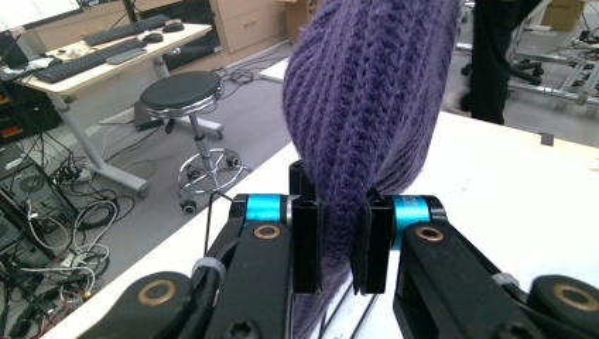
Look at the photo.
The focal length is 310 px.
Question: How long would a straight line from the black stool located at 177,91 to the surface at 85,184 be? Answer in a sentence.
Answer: A straight line from the black stool located at 177,91 to the surface at 85,184 would be 0.96 m long.

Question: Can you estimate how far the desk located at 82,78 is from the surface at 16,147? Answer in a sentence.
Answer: A straight line from the surface at 16,147 to the desk located at 82,78 would be 0.62 m long.

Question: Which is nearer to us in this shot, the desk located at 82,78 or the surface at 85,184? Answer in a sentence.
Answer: In the comparison between the desk located at 82,78 and the surface at 85,184, the closer to the camera is the desk located at 82,78.

